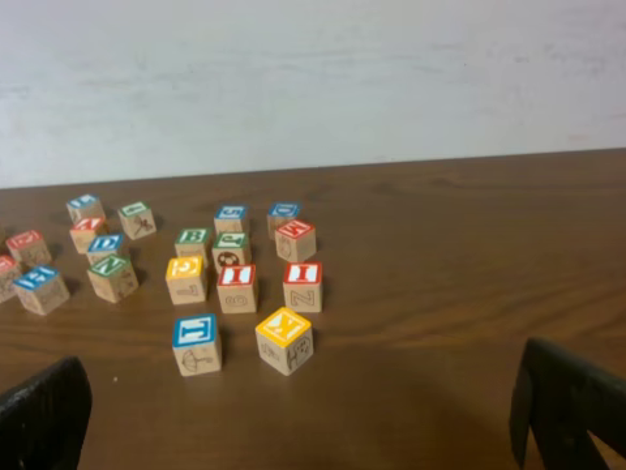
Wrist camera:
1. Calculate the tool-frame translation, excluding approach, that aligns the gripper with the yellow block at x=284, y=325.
left: 0.7 cm / down: 11.6 cm
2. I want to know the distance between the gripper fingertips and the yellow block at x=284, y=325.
21.2 cm
